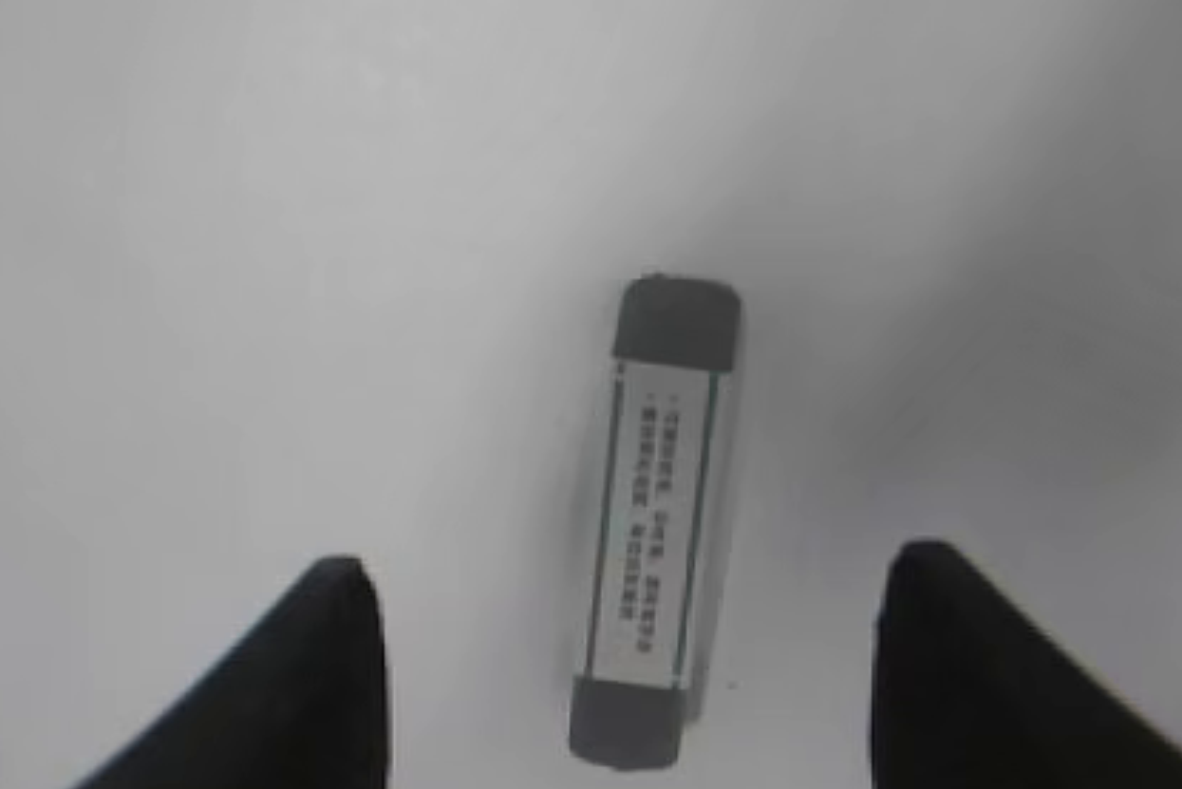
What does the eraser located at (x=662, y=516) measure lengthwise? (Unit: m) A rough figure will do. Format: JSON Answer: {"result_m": 0.07}
